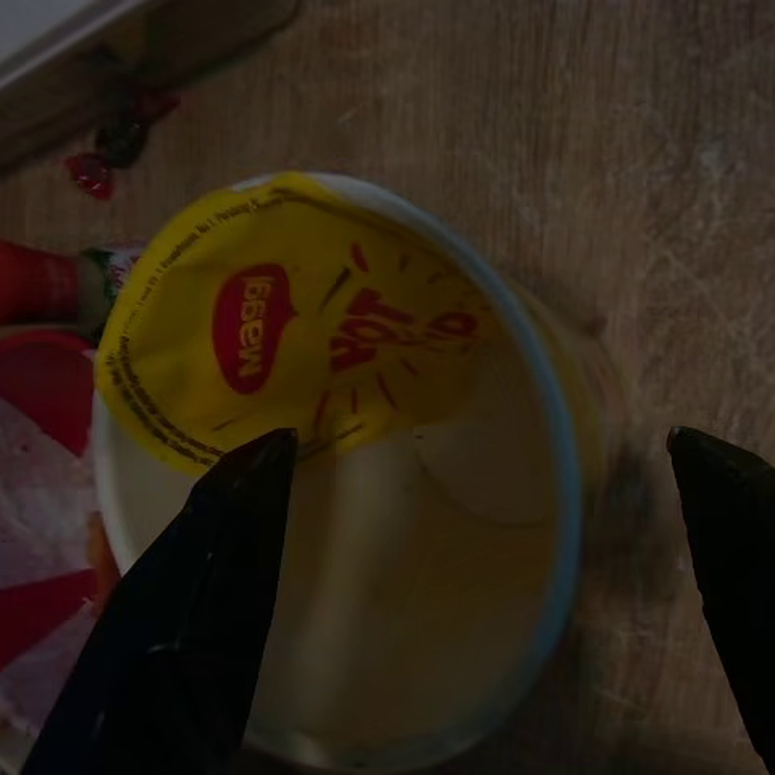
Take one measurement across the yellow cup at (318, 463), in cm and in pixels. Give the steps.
Real span ~ 9.1 cm
Opposite edges: (109, 318), (561, 633)
Span in the image = sqrt((561 - 109)**2 + (633 - 318)**2) = 551 px
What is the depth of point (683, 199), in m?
0.175
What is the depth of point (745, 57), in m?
0.166
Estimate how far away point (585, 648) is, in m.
0.194
